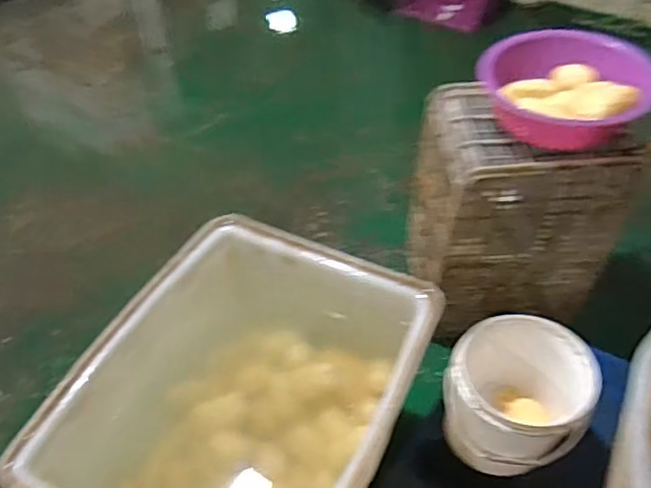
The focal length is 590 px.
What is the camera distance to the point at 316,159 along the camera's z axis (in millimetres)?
2637

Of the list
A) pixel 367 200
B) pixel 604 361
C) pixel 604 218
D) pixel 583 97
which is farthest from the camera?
pixel 367 200

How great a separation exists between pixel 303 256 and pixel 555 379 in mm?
619

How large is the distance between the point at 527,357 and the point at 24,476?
3.482 ft

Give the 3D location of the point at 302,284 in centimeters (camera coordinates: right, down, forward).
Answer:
(-5.9, 10.3, 145.1)

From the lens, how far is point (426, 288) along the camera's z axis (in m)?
1.276

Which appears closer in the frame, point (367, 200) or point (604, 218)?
point (604, 218)

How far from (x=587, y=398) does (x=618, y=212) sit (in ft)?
1.634

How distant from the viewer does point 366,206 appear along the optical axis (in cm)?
257.8

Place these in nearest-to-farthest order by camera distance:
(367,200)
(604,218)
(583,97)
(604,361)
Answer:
1. (604,361)
2. (583,97)
3. (604,218)
4. (367,200)

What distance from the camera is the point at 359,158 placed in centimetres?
258.8

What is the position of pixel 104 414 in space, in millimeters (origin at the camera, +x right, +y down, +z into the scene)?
(-486, 374, 1230)

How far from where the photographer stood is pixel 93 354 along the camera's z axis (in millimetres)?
1177

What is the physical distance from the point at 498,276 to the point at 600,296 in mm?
733

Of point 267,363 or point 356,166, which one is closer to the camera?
point 267,363

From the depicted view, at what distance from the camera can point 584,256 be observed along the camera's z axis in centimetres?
155.2

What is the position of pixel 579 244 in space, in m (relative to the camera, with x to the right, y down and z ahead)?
(0.632, 0.012, 1.538)

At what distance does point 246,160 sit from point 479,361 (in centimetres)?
159.9

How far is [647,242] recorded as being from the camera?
82.44 inches

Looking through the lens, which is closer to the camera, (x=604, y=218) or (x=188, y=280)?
(x=188, y=280)

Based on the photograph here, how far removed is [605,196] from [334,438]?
854 millimetres

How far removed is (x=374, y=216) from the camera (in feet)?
8.438

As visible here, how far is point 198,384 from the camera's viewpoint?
1366mm
